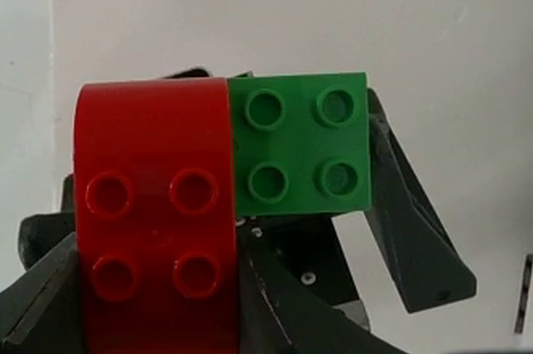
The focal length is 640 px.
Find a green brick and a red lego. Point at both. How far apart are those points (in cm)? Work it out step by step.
Green brick: at (298, 126), depth: about 13.9 cm
Red lego: at (155, 190), depth: about 12.4 cm
Offset across the image: about 3.3 cm
Depth offset = 13.9 - 12.4 = 1.5 cm
Straight-line distance = sqrt(offset across the image^2 + depth offset^2) = sqrt(3.3^2 + 1.5^2) = 3.6 cm
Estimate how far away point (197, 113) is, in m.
0.13
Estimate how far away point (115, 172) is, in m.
0.12
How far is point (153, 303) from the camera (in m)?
0.12
